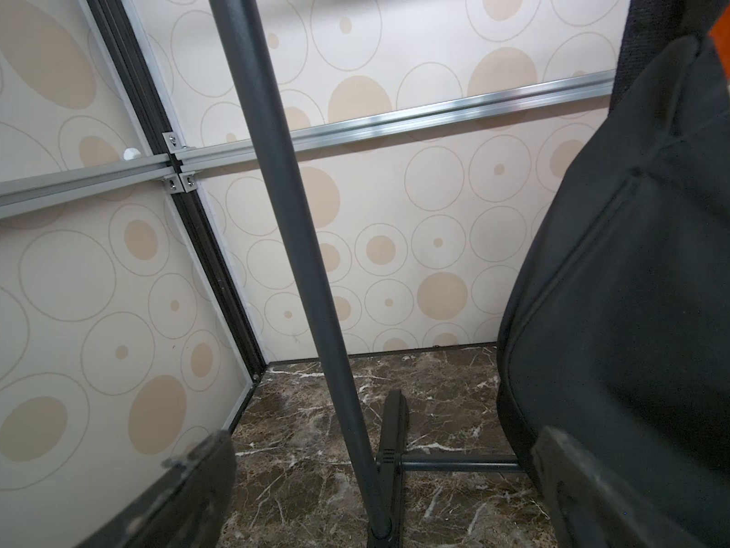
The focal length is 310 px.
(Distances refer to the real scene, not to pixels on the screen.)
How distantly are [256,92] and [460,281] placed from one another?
515 mm

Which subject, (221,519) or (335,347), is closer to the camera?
(221,519)

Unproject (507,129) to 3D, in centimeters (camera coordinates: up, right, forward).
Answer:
(21.7, 23.0, 47.5)

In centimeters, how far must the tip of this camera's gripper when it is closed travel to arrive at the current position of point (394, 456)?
36.9

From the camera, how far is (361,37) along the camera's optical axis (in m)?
0.45

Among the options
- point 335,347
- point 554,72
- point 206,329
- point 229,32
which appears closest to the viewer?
point 229,32

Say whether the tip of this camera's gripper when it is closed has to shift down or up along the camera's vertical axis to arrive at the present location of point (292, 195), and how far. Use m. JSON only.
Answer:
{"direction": "up", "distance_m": 0.094}

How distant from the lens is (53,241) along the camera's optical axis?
0.38 metres

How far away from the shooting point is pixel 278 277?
2.116 feet

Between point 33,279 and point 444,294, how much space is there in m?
0.58

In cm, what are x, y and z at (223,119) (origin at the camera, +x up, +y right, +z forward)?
(23.8, -23.1, 52.3)

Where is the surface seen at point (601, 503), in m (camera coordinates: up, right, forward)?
(-0.048, 0.053, 0.065)

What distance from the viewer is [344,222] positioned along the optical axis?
577mm

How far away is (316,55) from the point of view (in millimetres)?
465

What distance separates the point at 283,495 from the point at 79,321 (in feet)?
1.10

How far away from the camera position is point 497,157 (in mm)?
495

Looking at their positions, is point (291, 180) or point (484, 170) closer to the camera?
point (291, 180)

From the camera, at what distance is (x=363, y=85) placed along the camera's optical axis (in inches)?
18.64

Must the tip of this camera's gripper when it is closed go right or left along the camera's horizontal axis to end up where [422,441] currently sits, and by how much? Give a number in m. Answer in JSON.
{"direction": "right", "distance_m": 0.083}

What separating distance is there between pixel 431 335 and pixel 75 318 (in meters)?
0.57

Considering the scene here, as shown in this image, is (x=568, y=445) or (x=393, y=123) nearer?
(x=568, y=445)

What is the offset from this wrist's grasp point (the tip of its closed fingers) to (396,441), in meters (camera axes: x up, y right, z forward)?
(-0.173, 0.039, 0.338)

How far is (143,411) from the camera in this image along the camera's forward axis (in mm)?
468

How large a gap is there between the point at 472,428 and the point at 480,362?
13.8 cm

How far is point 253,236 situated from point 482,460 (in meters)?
0.52

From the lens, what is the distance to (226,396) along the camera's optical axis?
651mm

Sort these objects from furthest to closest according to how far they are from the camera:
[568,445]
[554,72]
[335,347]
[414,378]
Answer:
[414,378], [554,72], [335,347], [568,445]
